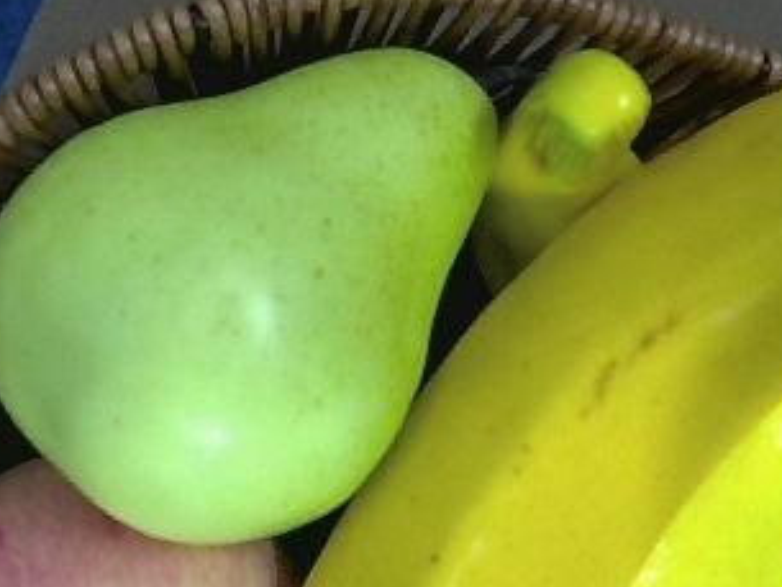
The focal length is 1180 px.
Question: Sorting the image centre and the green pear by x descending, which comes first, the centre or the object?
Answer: The centre.

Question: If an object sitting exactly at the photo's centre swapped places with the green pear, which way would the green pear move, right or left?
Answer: Right.

